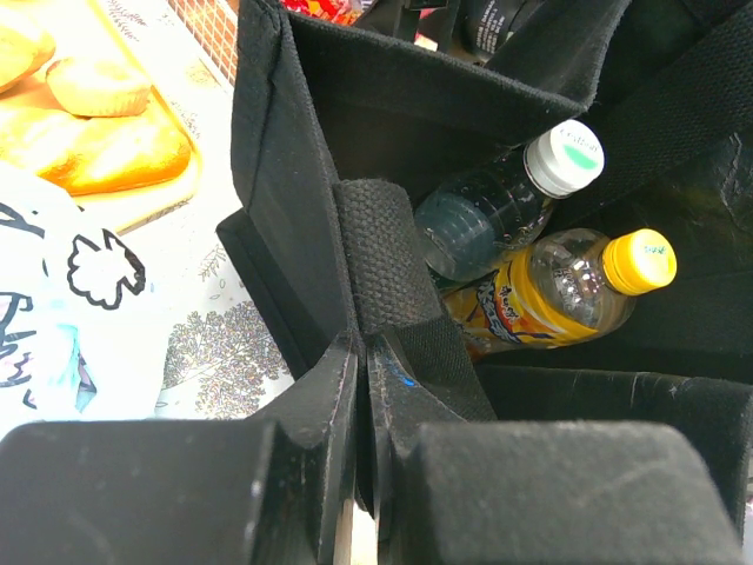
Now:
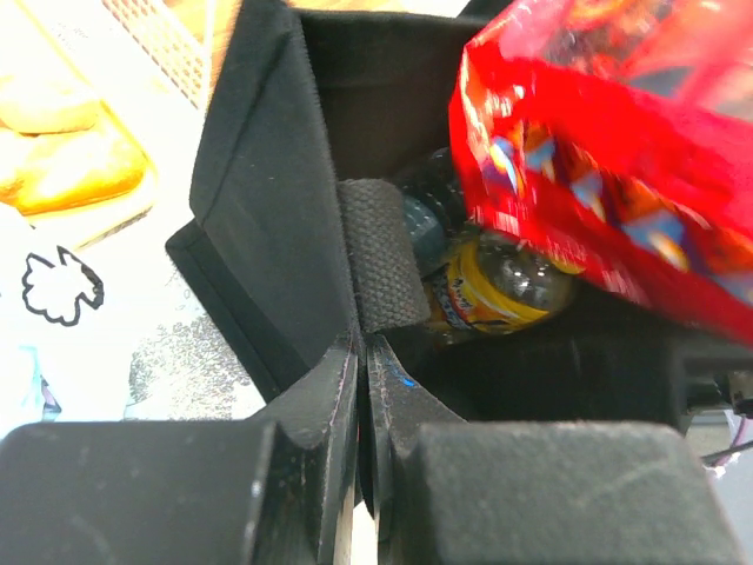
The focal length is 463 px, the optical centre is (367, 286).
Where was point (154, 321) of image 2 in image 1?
[189, 308]
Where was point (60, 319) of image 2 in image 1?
[102, 302]
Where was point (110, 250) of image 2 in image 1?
[151, 235]
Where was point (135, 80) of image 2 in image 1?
[186, 68]
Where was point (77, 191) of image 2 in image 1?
[123, 175]
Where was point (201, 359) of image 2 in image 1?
[232, 350]
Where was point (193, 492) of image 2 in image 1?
on the gripper
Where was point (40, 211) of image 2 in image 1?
[88, 192]
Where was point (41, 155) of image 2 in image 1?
[92, 138]
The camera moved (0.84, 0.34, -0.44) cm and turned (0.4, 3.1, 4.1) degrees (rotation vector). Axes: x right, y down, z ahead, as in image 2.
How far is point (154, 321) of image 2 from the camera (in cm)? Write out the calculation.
Same point in image 1: (189, 308)
Lens distortion: small
Without the rotation = (189, 308) rotated by (-0.4, -3.1, -4.1) degrees = (162, 326)
Parallax in x = 162 - 154 = 8 px, too small to triangulate
Depth ≈ 34.9 cm
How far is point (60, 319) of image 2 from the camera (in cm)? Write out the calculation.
Same point in image 1: (102, 302)
Lens distortion: small
Without the rotation = (102, 302) rotated by (-0.4, -3.1, -4.1) degrees = (70, 326)
Parallax in x = 70 - 60 = 10 px
Pixels from centre = 70 - 367 = -297 px
Depth = (focal length × move right - pixels from centre × move ahead) / parallax = (463 × 0.84 - (-297) × (-0.44)) / 10 = (388.92 - 130.68) / 10 = 258.24 / 10 = 25.8 cm
